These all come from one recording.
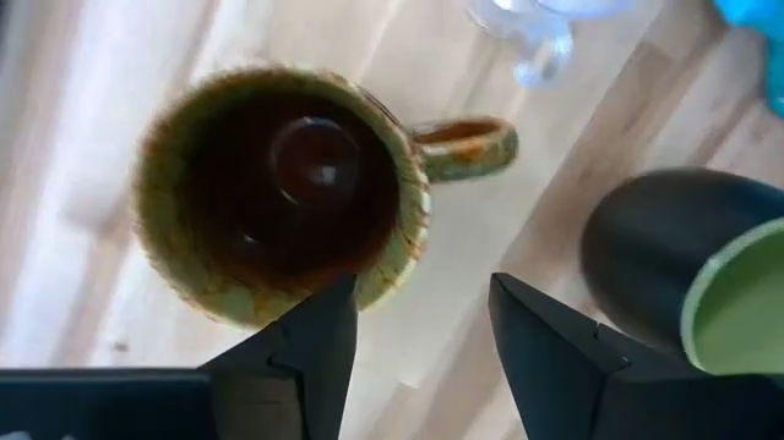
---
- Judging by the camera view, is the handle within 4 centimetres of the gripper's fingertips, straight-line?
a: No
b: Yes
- a
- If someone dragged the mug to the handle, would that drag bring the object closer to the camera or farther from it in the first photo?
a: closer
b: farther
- a
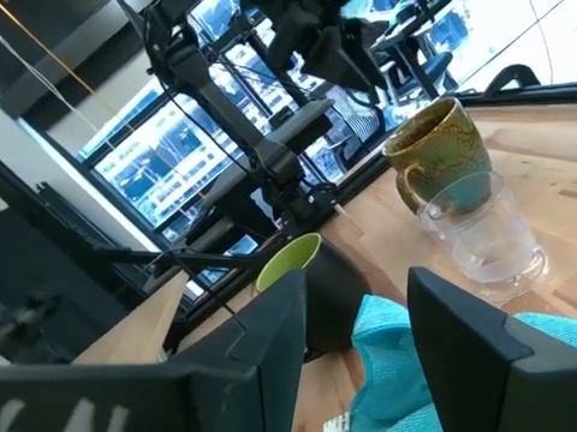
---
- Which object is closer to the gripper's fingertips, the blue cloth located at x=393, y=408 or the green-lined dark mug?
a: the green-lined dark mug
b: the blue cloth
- b
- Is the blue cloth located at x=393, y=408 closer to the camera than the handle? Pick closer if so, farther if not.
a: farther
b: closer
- b
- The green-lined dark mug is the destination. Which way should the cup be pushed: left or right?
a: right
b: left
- b
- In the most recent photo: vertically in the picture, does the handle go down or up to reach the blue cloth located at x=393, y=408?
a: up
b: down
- b
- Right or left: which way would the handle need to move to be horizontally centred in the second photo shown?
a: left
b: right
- a
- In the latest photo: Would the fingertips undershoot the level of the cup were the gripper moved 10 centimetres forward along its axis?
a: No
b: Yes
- b
